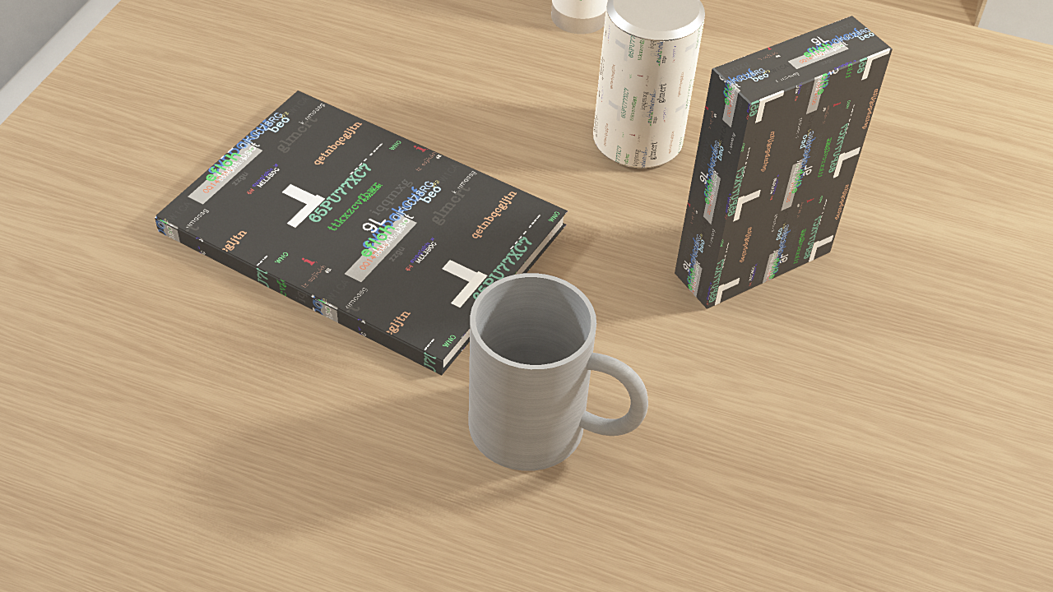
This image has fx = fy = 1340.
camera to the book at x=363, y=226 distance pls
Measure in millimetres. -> 897 mm
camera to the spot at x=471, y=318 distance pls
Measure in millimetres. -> 739 mm
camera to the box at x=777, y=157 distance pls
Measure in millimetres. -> 800 mm
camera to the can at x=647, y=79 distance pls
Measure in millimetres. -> 901 mm
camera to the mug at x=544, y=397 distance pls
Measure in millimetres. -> 737 mm
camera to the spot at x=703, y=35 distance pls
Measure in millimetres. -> 1073 mm
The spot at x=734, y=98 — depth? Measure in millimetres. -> 760 mm
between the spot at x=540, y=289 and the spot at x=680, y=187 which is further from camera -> the spot at x=680, y=187
